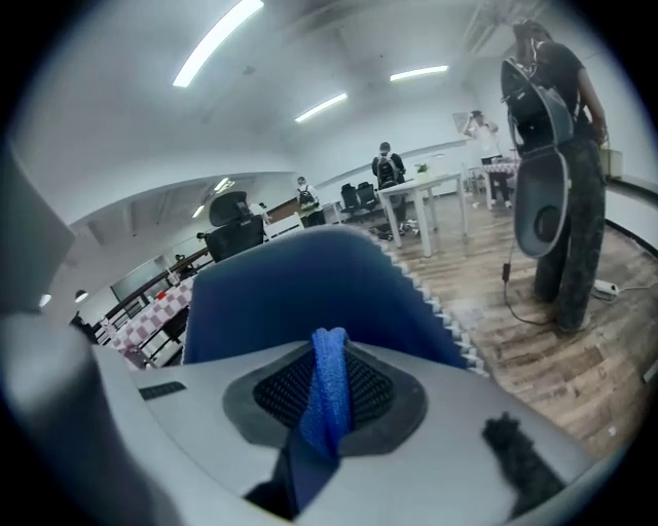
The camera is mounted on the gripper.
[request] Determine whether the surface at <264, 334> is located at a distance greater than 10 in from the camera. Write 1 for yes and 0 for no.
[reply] 0
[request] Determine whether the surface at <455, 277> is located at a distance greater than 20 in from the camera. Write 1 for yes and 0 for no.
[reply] 1
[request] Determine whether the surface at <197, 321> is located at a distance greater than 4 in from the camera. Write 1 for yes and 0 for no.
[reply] 1
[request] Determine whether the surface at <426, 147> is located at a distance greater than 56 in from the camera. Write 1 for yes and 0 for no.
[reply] 1
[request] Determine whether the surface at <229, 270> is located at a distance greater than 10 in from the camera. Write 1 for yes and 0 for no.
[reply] 0
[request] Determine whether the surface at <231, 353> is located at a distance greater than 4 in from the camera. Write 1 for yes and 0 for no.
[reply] 1
